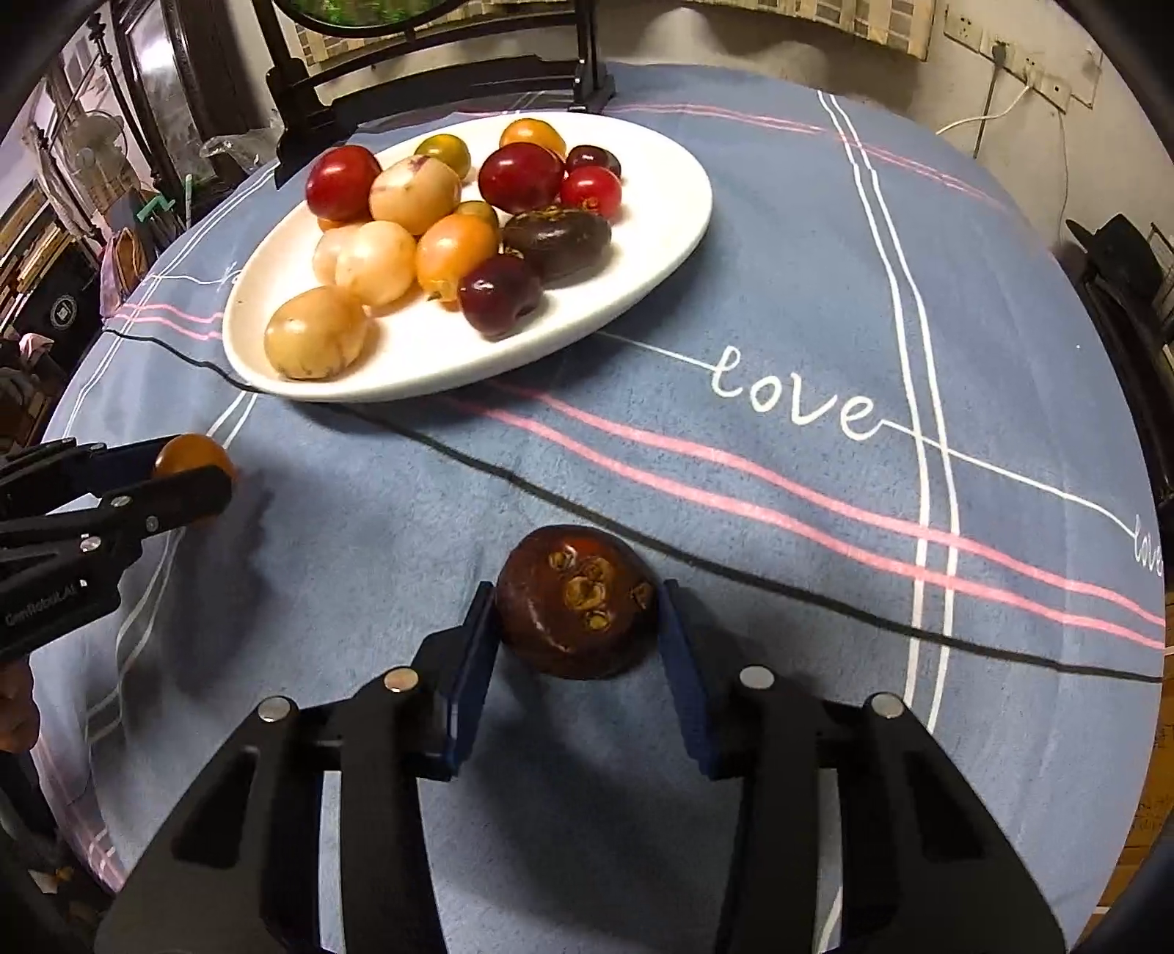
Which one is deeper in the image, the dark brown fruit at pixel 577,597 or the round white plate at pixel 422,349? the round white plate
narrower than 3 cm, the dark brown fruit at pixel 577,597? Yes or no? no
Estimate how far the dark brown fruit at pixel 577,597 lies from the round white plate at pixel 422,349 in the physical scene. 12.0 cm
